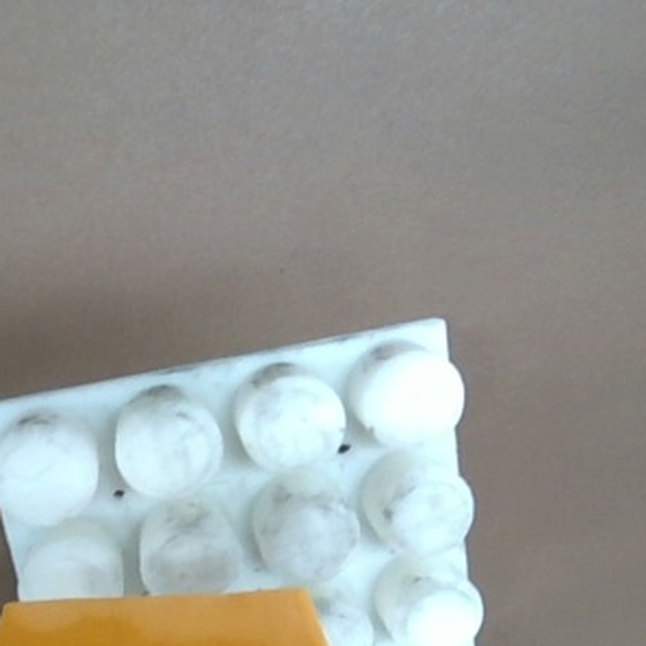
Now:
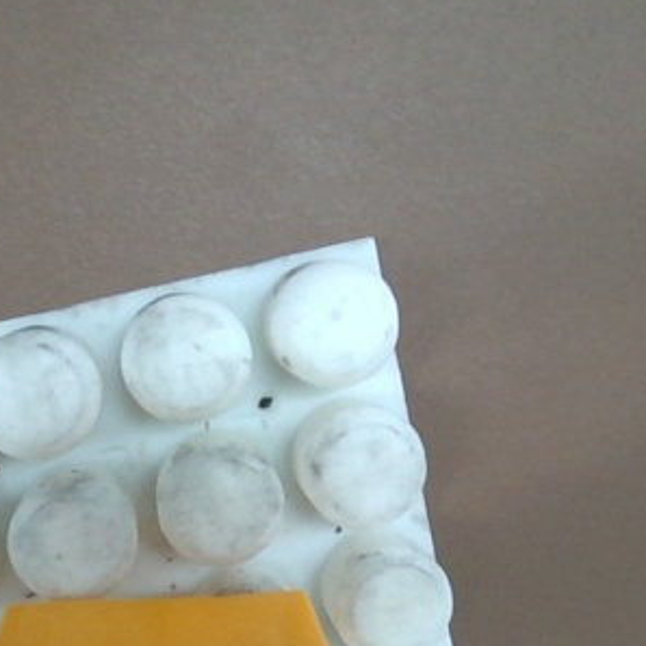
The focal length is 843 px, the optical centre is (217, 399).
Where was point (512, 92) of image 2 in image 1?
[575, 193]
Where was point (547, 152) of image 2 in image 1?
[599, 245]
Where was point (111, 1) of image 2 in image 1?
[241, 104]
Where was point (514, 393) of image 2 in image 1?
[552, 444]
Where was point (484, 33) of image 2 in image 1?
[556, 142]
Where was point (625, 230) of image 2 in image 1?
out of view
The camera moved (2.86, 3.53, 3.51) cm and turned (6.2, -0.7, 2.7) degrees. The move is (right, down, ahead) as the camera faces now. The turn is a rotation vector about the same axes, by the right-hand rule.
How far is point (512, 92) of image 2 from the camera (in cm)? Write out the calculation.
In image 1: (575, 193)
Lens distortion: small
With the camera's turn undone = (575, 193) rotated by (-6.2, 0.7, -2.7) degrees = (572, 270)
Parallax in y = 270 - 92 = 178 px
Pixels from centre = 270 - 399 = -129 px
Depth = (focal length × move down - pixels from centre × move ahead) / parallax = (843 × 3.53 - (-129) × 3.51) / 178 = (2975.79 - (-452.79)) / 178 = 3428.58 / 178 = 19.3 cm
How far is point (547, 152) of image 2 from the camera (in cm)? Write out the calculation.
In image 1: (599, 245)
Lens distortion: small
With the camera's turn undone = (599, 245) rotated by (-6.2, 0.7, -2.7) degrees = (600, 319)
Parallax in y = 319 - 152 = 167 px
Pixels from centre = 319 - 399 = -80 px
Depth = (focal length × move down - pixels from centre × move ahead) / parallax = (843 × 3.53 - (-80) × 3.51) / 167 = (2975.79 - (-280.8)) / 167 = 3256.59 / 167 = 19.5 cm
